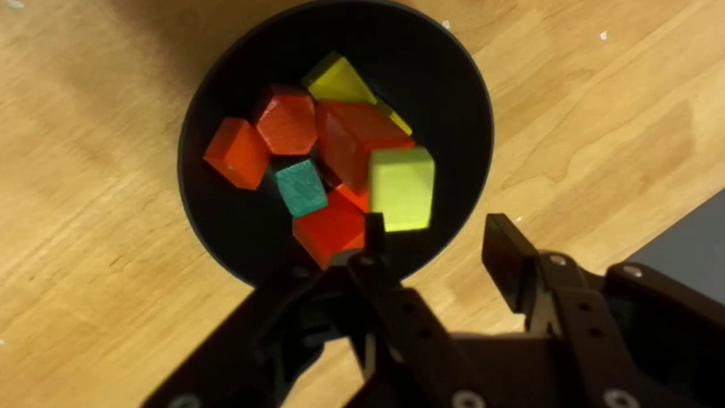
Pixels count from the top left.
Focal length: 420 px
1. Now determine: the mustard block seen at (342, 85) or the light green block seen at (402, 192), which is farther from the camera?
the mustard block
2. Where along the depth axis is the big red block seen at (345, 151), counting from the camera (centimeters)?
21.7 cm
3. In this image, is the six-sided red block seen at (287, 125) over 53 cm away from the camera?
no
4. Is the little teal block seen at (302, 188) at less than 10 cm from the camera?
no
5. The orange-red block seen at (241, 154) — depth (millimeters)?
229 mm
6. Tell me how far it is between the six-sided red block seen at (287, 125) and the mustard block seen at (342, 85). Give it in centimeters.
3.9 cm
